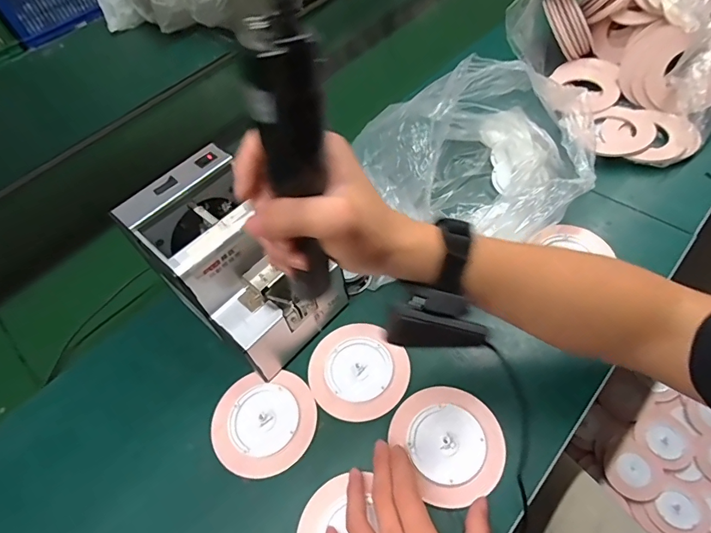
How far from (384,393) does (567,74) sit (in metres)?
0.57

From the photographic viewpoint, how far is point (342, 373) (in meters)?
0.44

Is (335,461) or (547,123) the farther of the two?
(547,123)

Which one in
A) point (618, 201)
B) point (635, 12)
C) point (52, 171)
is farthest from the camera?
point (52, 171)

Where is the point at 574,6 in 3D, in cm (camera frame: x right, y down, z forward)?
(32.4, -38.4, 64.4)

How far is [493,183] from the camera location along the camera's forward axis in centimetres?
57.2

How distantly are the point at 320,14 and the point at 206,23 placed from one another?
25.7cm

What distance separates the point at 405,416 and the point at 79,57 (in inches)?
43.07

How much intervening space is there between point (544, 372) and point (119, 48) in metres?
1.11

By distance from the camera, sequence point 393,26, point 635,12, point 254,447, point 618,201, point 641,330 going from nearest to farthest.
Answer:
point 641,330 → point 254,447 → point 618,201 → point 635,12 → point 393,26

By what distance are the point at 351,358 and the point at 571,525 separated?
31.8 centimetres

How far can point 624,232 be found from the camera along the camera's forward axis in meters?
0.51

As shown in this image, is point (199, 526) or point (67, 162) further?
point (67, 162)

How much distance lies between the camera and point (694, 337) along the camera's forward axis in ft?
0.97

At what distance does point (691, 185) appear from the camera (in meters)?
0.54

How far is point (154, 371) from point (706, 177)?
2.304 feet

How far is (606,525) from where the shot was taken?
49.8 cm

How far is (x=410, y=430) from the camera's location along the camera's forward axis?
1.324ft

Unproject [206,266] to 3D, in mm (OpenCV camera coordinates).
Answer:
(-130, 0, 381)

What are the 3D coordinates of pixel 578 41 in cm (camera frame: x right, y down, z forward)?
(34.1, -34.5, 66.8)

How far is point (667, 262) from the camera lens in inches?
19.34

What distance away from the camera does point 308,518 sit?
37.5cm
